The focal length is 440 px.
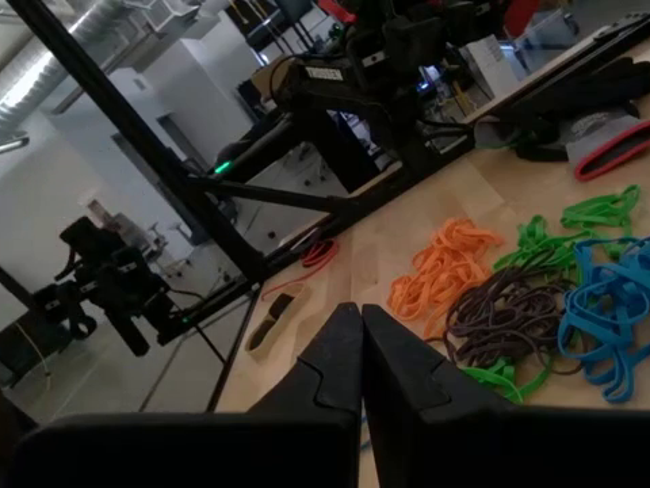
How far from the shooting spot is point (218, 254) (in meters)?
0.930

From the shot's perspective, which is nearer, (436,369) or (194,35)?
(436,369)

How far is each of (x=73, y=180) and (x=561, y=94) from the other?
4711 mm

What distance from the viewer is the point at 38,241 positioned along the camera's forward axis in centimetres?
441.9

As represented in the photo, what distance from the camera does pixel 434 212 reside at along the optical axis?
0.607 meters

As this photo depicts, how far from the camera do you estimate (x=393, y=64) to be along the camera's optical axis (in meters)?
0.540

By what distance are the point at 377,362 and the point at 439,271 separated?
380mm

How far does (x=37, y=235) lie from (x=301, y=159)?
14.162ft

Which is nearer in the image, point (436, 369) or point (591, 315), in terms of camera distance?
point (436, 369)

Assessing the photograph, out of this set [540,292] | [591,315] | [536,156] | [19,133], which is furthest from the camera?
[19,133]

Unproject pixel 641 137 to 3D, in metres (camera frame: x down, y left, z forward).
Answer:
(-0.100, -0.297, 0.410)

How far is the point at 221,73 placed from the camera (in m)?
4.282

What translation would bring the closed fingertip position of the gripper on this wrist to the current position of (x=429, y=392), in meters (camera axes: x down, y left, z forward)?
(0.002, -0.005, -0.047)

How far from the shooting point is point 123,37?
377.0 cm

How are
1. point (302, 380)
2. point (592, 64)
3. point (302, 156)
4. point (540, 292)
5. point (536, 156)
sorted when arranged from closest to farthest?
point (302, 380), point (540, 292), point (536, 156), point (592, 64), point (302, 156)

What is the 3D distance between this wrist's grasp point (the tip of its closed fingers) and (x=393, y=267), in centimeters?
44.6

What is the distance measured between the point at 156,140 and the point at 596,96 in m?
0.655

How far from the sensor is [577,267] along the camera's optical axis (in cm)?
34.0

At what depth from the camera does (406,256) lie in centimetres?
54.9

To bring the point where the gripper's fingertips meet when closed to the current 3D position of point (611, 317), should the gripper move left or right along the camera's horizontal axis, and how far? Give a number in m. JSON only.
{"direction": "right", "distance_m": 0.177}

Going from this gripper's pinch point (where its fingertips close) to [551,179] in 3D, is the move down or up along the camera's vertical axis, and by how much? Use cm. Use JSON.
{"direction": "up", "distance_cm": 8.9}

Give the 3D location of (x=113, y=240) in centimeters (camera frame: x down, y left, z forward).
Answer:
(-0.6, 37.3, 76.4)

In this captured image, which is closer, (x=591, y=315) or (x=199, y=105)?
(x=591, y=315)

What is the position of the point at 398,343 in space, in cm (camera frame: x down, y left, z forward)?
(1.8, -1.3, 7.9)

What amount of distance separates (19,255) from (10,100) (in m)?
1.611

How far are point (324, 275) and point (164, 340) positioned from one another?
17.72 inches

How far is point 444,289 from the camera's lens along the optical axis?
16.87 inches
